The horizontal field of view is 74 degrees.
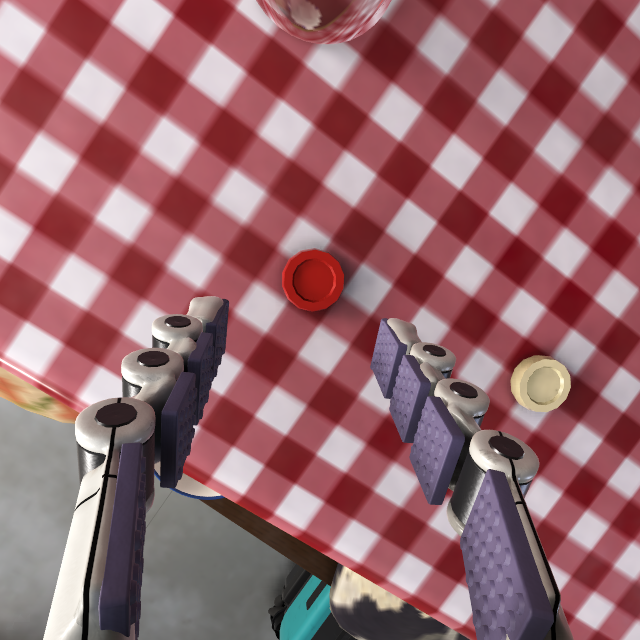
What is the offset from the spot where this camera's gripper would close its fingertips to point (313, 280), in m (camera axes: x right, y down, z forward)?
(0.002, -0.032, 0.060)

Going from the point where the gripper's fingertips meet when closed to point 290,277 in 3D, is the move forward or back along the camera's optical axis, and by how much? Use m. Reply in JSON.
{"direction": "forward", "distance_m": 0.057}

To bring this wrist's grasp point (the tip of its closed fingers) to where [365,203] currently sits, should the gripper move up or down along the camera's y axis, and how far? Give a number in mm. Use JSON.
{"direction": "up", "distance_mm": 72}

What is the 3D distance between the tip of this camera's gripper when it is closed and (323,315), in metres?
0.073

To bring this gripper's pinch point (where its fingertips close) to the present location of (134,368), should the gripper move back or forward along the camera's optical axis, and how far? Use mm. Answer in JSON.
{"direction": "back", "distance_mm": 46}

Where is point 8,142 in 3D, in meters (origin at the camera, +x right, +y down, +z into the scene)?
(-0.142, -0.081, 0.193)

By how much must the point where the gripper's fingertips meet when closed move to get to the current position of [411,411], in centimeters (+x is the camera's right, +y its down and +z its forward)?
(3.3, 1.4, -2.3)

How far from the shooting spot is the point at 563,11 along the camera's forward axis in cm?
21.3

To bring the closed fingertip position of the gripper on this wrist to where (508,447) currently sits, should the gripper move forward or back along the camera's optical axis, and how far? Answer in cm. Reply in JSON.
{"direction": "back", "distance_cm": 5.2}

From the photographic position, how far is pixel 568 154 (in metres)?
0.223

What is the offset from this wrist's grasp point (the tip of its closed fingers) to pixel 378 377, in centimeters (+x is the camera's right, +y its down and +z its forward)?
(2.7, 0.9, 1.1)

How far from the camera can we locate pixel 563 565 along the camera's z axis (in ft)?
0.841

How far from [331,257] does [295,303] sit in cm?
2.9

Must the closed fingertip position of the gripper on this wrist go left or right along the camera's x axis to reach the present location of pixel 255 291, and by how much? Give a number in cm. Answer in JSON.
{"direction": "left", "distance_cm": 2.7}

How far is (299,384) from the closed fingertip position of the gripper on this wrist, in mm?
77

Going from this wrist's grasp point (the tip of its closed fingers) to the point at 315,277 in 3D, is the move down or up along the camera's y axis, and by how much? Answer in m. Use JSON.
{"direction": "up", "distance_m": 0.034}

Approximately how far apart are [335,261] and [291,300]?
0.095 feet

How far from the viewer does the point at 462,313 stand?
0.228 meters

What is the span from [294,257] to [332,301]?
2.9 cm

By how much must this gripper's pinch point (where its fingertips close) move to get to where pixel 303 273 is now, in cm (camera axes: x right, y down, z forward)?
(-0.3, -3.6, 5.9)
